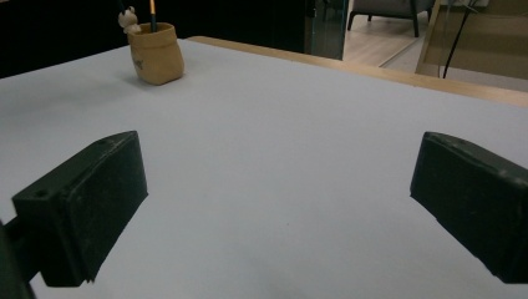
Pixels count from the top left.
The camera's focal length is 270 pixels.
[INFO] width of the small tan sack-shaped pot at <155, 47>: 0.072 metres
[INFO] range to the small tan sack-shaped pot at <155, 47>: 0.390 metres
